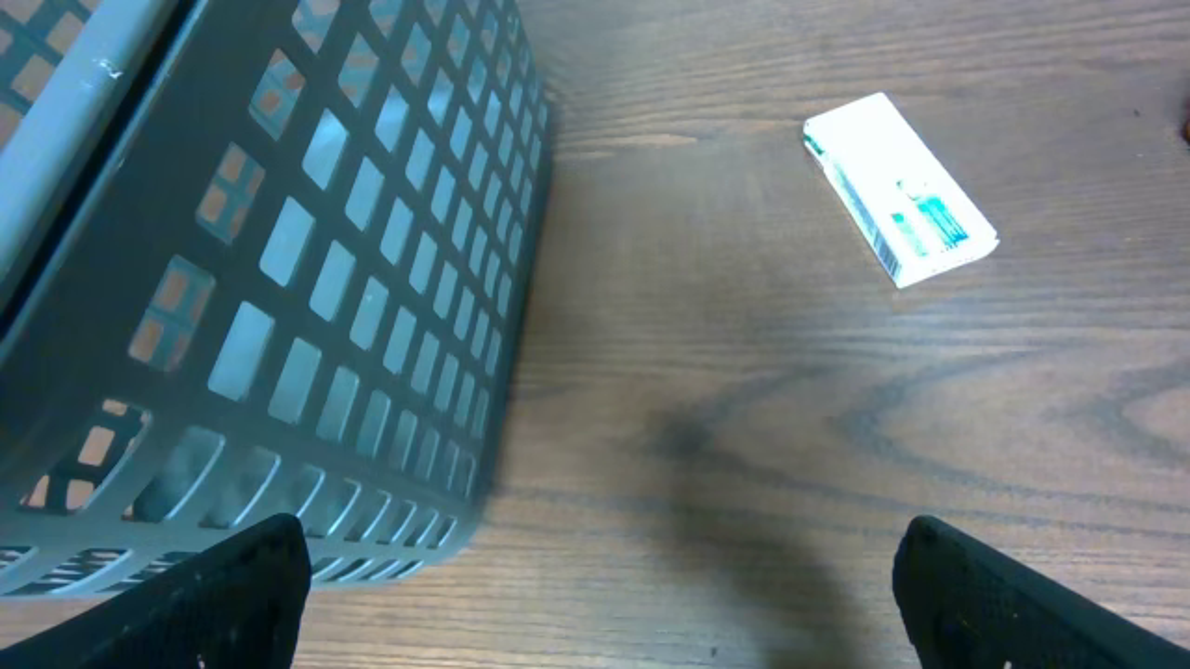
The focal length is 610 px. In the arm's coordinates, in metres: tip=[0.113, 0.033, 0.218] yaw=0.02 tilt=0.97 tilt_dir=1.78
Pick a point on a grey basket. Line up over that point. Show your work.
Grey basket: at (337, 279)
Spot straight below the gripper: (720, 621)
Offset right in the picture: about -0.098 m
Offset up in the picture: about 0.092 m
Picture right, in the arm's axes = (cos(yaw), sin(yaw)) = (cos(0.02), sin(0.02)) = (1.000, 0.020)
Picture up, in the arm's axes = (-sin(yaw), cos(yaw)) = (-0.020, 1.000)
Move = offset right * picture right + offset up * picture up = -0.098 * (1.000, 0.020) + 0.092 * (-0.020, 1.000) = (-0.100, 0.090) m
Target = tip + move = (0.113, 0.033) + (-0.100, 0.090) = (0.013, 0.123) m
Distance to move = sqrt((-0.100)^2 + 0.090^2) = 0.135 m
Lined up before moving (within 0.02 m)? 0.135 >= 0.02, so no
